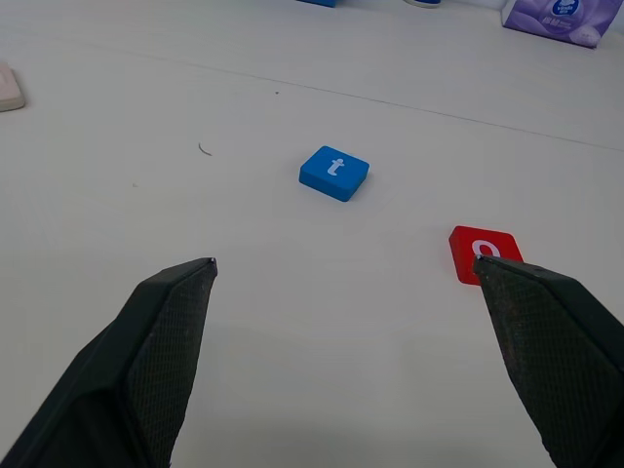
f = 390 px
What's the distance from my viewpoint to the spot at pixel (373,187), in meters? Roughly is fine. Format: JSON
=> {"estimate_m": 0.23}
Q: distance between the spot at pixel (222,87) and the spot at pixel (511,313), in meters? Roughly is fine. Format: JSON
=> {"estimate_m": 0.27}
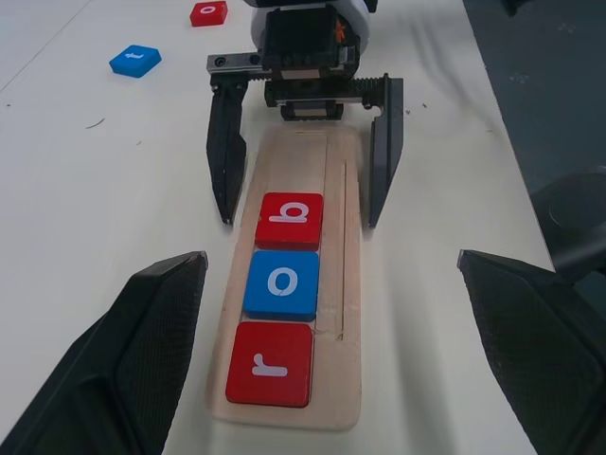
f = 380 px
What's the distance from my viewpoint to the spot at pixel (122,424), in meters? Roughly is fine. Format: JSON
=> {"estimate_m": 0.06}
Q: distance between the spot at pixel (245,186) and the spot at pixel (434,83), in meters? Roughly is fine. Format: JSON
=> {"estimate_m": 0.17}
